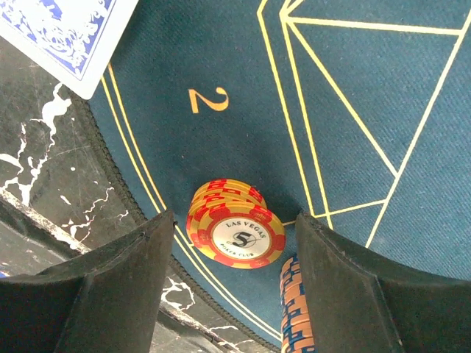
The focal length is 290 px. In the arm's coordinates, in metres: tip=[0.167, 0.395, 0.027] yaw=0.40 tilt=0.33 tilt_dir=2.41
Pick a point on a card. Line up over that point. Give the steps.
Card: pixel (71, 37)
Spot straight below the gripper: (233, 217)
Gap right in the image ~ -0.050 m
Gap up in the image ~ 0.085 m
Image right, in the arm's axes = (cos(yaw), sin(yaw)) = (cos(0.40), sin(0.40)) = (0.921, 0.389)
Image up, in the arm's axes = (-sin(yaw), cos(yaw)) = (-0.389, 0.921)
Move = gap right * image right + gap up * image up = -0.050 * (0.921, 0.389) + 0.085 * (-0.389, 0.921) = (-0.079, 0.059) m
New position = tip + move = (0.167, 0.395) + (-0.079, 0.059) = (0.088, 0.454) m
Length of the move = sqrt((-0.079)**2 + 0.059**2) = 0.099 m
Already lined up (within 0.02 m)? 0.099 >= 0.02, so no
